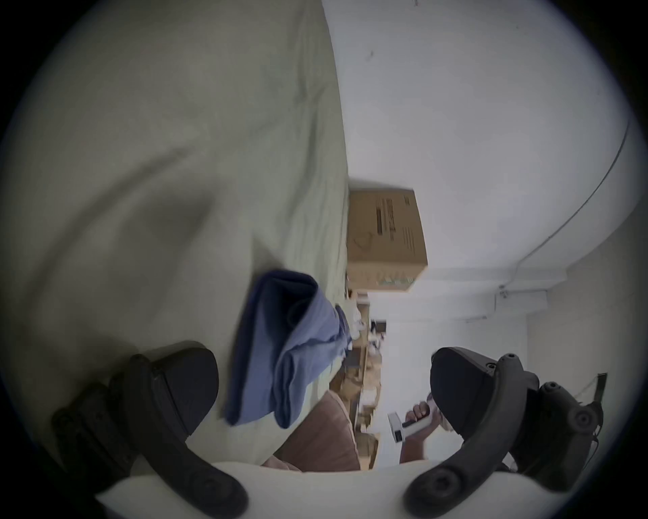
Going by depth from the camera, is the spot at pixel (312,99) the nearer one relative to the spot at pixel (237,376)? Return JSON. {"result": false}
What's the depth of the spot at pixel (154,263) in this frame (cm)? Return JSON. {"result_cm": 7}
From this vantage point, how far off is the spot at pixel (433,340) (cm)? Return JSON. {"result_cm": 306}
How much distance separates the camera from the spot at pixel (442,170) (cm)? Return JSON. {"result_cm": 105}
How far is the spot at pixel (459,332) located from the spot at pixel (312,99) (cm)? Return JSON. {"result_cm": 422}
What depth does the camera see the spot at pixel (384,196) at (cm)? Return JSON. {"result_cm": 130}
